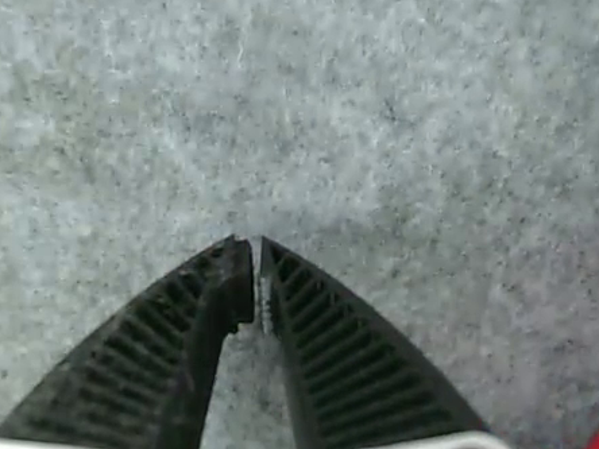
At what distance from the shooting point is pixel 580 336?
149mm

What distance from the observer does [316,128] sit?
0.444ft

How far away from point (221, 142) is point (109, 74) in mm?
28

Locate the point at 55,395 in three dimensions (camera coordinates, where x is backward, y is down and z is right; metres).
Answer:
(-0.090, 0.025, -0.036)

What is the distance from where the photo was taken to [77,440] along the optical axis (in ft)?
0.272

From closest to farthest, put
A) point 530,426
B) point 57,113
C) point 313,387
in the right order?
point 313,387 < point 57,113 < point 530,426

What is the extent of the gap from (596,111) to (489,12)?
0.034 m

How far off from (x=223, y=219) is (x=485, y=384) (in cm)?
7.2

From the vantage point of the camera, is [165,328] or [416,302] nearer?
[165,328]

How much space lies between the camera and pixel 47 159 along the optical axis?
128 millimetres

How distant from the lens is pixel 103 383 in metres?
0.092

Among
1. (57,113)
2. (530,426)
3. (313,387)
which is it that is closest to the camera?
(313,387)

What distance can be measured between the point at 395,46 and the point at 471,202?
0.039 m

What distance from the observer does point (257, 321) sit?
0.448 ft

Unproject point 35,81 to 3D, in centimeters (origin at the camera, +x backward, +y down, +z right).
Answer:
(-12.6, -3.0, -5.6)

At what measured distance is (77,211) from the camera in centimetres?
12.9

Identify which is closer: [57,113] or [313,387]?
[313,387]

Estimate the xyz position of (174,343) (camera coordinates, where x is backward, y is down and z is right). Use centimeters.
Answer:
(-10.1, 2.0, -2.1)

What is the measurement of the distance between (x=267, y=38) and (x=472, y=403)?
9.6 cm

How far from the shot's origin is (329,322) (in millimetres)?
109

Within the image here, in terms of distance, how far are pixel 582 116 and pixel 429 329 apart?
61 millimetres

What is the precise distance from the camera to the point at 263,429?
13.9cm

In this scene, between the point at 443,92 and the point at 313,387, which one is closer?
the point at 313,387
